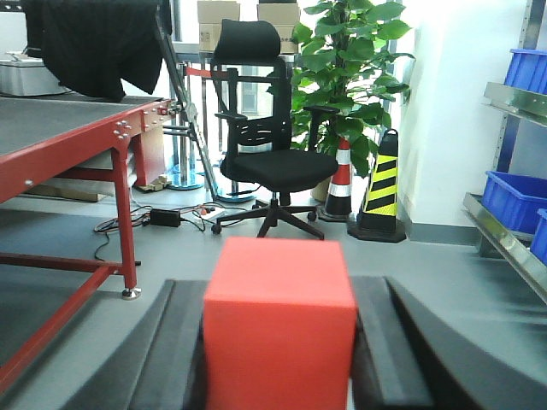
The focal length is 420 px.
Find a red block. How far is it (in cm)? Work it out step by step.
Location: (279, 309)
Opposite edges: (203, 323), (355, 323)
Span in the image = 355 - 203 = 152 px
Physical span: about 3.0 cm
Depth = focal length * physical span / span in the image = 420 * 3.0 / 152 = 8.3 cm
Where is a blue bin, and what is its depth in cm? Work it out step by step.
Location: (526, 73)
Opposite edges: (525, 89), (529, 50)
Span in the image = sqrt((529 - 525)^2 + (89 - 50)^2) = 39 px
Physical span: about 14.5 cm
Depth = focal length * physical span / span in the image = 420 * 14.5 / 39 = 156.2 cm
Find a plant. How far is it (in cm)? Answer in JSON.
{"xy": [343, 72], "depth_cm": 241.5}
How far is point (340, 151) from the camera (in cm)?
251.8
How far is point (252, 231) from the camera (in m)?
2.434
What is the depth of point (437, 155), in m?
2.182
